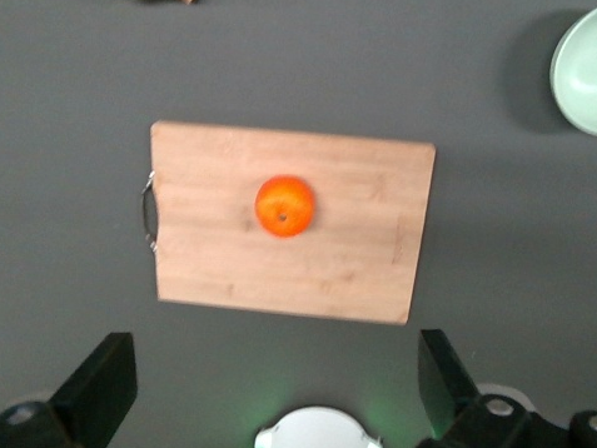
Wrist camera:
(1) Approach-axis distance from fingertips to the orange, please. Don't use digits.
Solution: thirty-seven centimetres
